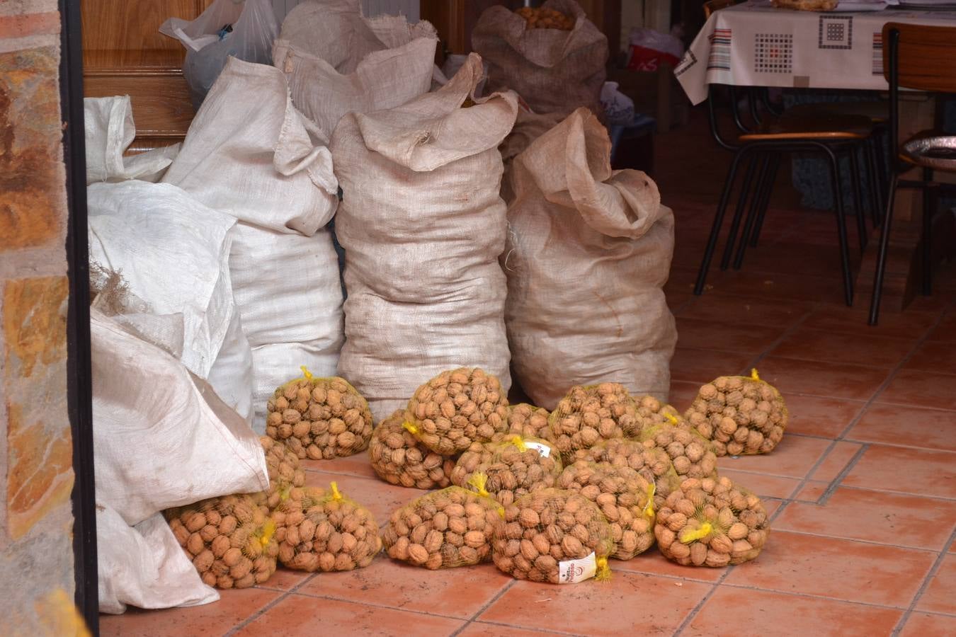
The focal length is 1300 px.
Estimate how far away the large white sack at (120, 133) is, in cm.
271.9
